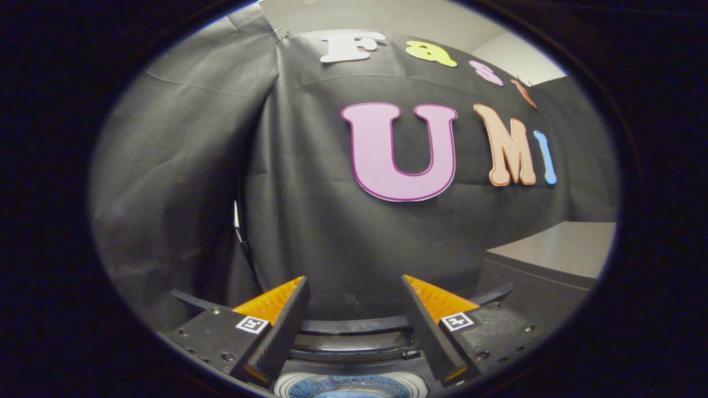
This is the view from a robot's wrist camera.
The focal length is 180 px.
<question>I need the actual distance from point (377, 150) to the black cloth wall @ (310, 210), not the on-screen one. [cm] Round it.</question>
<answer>Approximately 19 centimeters.</answer>
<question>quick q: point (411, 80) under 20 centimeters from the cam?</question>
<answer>No.</answer>
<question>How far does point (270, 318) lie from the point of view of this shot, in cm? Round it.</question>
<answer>Approximately 7 centimeters.</answer>
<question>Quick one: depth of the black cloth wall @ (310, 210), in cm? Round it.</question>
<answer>Approximately 35 centimeters.</answer>
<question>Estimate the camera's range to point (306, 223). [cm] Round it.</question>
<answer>Approximately 35 centimeters.</answer>
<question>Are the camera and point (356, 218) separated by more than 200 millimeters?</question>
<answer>Yes.</answer>
